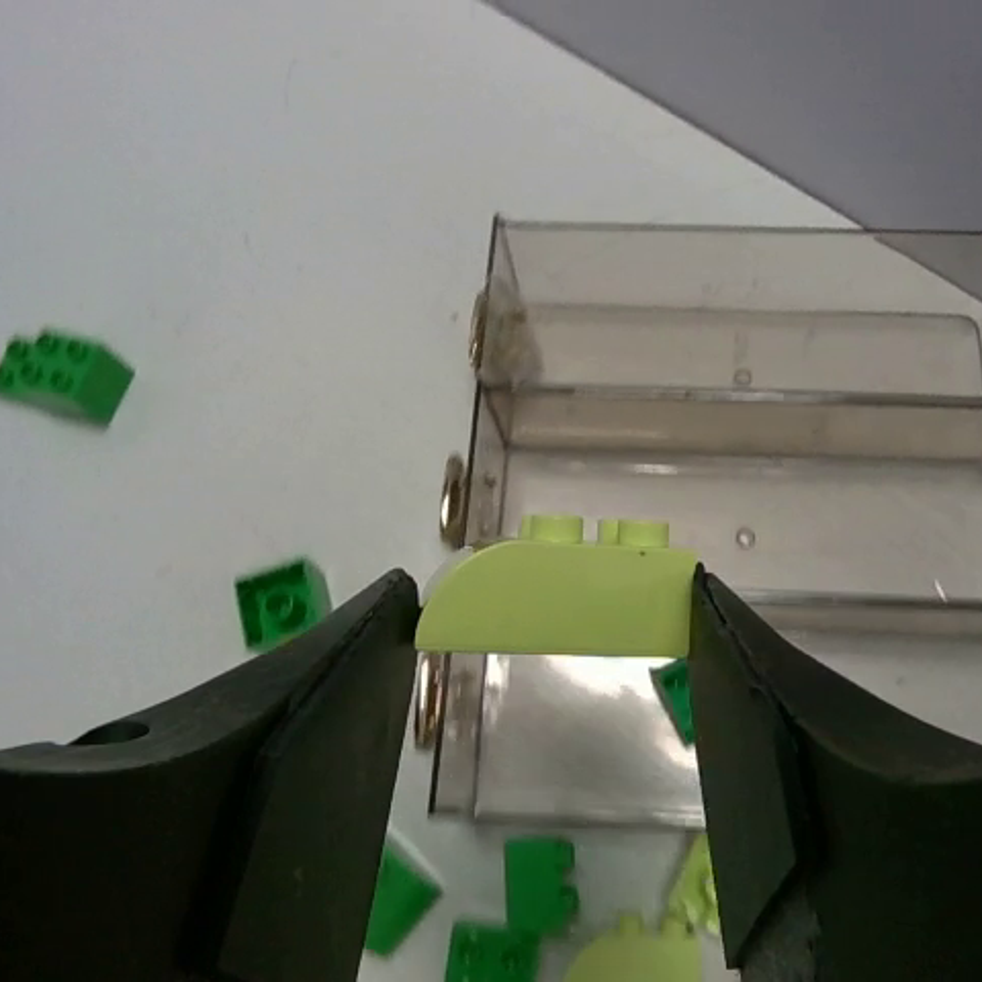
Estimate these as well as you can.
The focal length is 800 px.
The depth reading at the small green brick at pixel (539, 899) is 28.1 cm.
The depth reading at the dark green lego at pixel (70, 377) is 36.3 cm.
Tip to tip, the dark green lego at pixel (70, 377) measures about 6.2 cm.
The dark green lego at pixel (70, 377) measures 3.8 cm across.
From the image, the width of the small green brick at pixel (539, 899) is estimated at 2.1 cm.
